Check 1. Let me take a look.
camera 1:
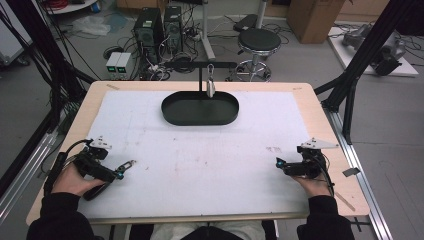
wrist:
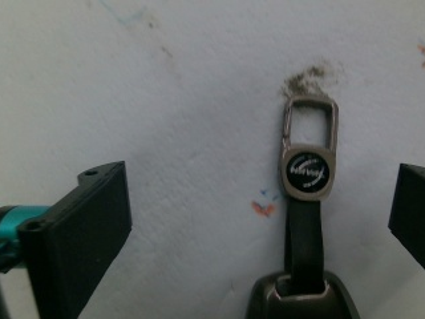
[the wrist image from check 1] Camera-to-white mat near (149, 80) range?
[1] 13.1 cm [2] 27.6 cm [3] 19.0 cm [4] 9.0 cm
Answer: 1
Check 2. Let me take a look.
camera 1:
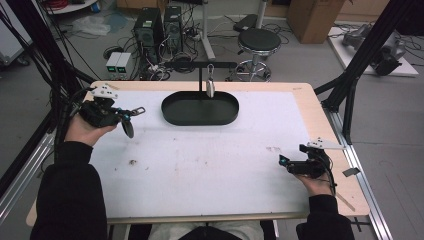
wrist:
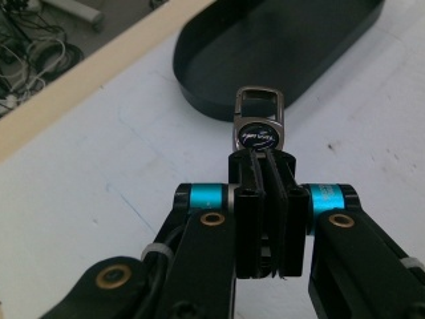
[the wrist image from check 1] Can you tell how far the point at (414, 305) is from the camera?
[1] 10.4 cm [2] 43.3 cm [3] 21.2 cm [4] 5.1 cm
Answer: 1
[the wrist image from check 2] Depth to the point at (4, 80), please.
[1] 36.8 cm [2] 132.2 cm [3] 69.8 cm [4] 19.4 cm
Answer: 2
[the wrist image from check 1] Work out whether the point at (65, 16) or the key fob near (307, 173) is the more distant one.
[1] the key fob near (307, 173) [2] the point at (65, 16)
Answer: 2
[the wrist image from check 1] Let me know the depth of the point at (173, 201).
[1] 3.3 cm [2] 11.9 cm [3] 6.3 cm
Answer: 2
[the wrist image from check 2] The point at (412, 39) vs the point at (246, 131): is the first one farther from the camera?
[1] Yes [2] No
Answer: 1
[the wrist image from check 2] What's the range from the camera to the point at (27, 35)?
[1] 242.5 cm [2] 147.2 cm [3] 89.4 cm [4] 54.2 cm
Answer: 2
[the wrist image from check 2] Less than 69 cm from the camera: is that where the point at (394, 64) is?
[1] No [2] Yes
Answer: 2
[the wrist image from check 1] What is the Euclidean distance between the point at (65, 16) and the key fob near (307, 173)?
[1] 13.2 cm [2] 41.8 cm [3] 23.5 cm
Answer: 1
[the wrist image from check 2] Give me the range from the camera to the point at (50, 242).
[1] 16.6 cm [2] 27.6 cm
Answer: 2
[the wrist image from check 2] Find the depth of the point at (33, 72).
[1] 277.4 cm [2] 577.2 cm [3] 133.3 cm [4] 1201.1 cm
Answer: 3
